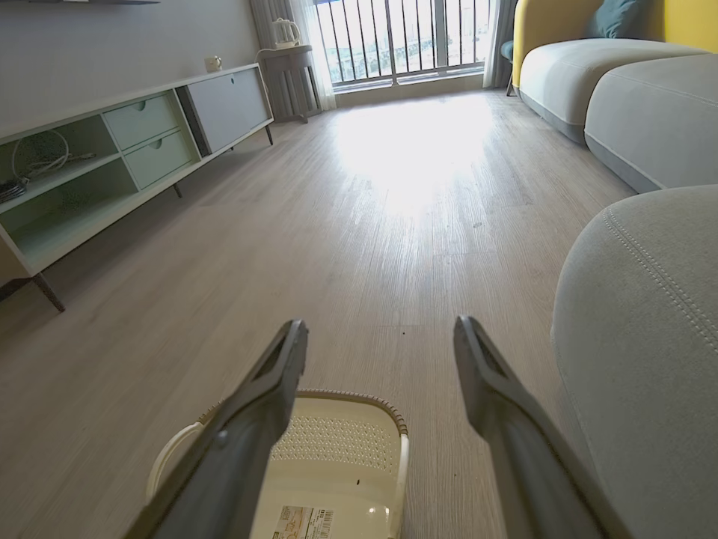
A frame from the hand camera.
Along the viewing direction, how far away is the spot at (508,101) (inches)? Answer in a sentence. From the lens, the spot at (508,101) is about 101.5 in away.
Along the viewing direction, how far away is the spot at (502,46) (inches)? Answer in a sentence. From the lens, the spot at (502,46) is about 116.2 in away.
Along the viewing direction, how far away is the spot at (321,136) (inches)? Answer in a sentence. From the lens, the spot at (321,136) is about 103.3 in away.
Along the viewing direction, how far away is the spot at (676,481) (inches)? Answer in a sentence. From the lens, the spot at (676,481) is about 10.0 in away.
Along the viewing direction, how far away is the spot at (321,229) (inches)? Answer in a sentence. From the lens, the spot at (321,229) is about 53.0 in away.
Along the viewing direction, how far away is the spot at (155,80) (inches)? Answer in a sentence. From the lens, the spot at (155,80) is about 79.0 in away.
